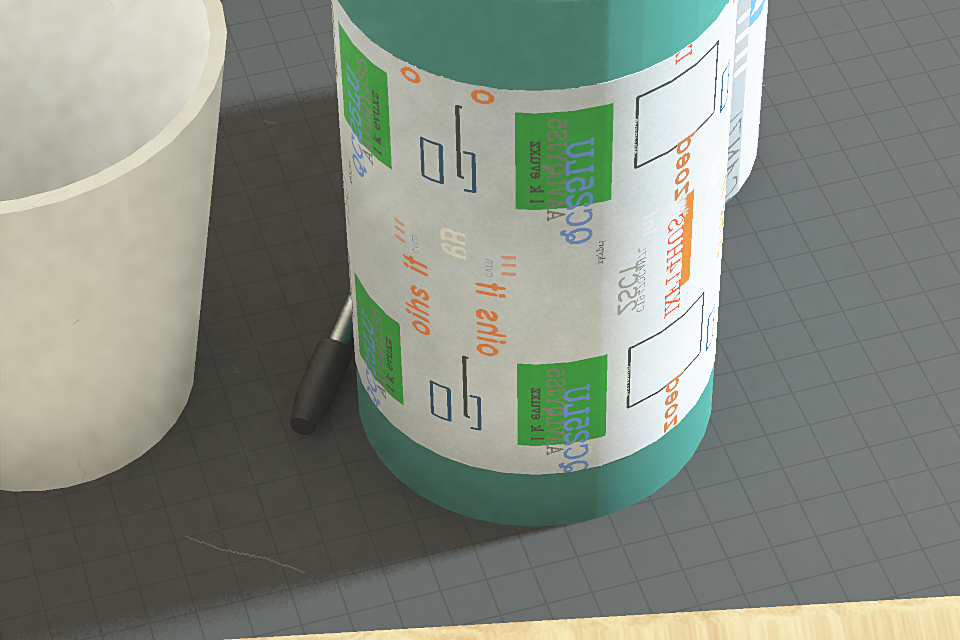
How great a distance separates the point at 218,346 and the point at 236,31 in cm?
9.6

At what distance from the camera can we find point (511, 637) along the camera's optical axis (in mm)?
501

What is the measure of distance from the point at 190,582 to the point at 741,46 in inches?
5.86

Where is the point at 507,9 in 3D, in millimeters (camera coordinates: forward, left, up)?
(460, -4, 49)

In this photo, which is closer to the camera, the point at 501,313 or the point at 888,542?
the point at 501,313

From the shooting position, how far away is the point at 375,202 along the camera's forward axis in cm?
50.9

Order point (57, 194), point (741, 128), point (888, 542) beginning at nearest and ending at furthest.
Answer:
point (57, 194) → point (888, 542) → point (741, 128)

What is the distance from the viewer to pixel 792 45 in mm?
644

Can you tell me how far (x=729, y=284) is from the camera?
59.4 cm

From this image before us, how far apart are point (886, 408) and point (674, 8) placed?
129 millimetres

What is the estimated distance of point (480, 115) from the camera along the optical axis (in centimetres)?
47.7

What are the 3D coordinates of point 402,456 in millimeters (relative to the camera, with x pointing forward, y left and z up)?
(553, 15, -26)

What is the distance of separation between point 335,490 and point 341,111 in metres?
0.083

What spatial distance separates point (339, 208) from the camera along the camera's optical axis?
611mm

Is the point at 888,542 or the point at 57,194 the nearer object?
the point at 57,194

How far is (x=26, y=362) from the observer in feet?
1.719

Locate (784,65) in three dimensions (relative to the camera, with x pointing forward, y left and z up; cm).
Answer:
(64.0, -6.6, 5.5)

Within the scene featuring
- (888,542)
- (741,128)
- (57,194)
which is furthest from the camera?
(741,128)

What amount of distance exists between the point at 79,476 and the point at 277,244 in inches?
2.88

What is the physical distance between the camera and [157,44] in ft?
1.803

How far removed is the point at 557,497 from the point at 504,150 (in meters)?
0.088

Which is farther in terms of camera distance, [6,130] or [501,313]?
[6,130]

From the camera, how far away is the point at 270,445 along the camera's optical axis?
0.565 metres
